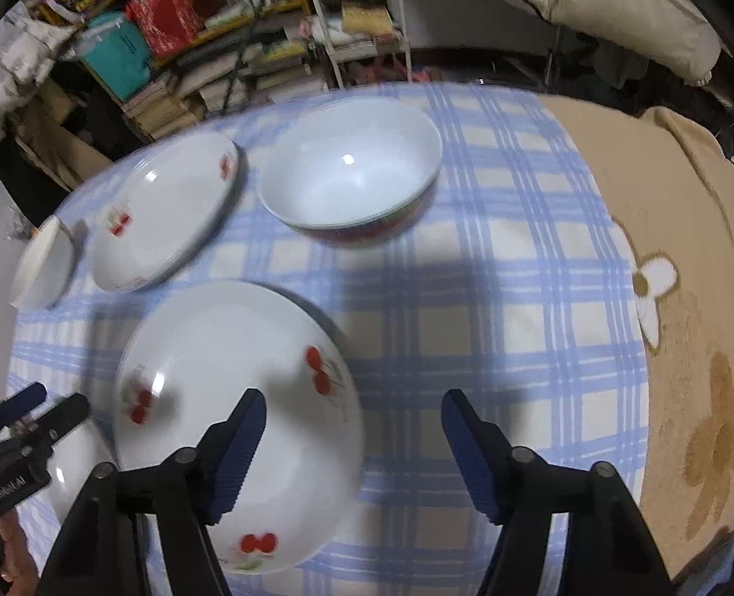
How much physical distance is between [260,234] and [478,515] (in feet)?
0.775

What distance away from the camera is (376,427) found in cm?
15.9

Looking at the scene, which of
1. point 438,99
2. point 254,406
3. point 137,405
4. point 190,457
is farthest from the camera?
point 438,99

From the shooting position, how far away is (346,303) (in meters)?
0.187

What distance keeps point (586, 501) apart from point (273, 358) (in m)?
0.176

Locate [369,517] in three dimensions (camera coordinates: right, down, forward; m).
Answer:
(0.003, 0.125, 0.143)

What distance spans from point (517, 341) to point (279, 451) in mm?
155

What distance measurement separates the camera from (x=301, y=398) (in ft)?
0.560

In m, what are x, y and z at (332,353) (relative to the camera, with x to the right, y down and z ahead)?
(-0.018, 0.028, 0.155)

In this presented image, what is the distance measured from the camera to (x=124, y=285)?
21.5 cm

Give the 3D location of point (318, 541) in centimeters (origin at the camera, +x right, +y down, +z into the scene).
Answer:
(-2.4, 12.8, 12.3)

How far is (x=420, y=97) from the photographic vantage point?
0.252 metres

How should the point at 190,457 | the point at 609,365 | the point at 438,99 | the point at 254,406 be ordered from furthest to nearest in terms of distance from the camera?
the point at 438,99 > the point at 609,365 > the point at 254,406 > the point at 190,457

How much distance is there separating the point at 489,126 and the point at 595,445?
0.840ft

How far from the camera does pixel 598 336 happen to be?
153 mm

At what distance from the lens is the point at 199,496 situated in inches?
2.23

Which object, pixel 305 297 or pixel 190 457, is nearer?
pixel 190 457

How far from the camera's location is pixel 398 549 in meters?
0.132

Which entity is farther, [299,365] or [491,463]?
[299,365]

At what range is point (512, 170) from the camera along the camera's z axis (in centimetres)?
20.0

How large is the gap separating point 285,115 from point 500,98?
22.0 centimetres

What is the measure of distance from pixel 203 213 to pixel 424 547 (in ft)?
0.986

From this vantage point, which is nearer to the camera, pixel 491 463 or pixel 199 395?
pixel 491 463
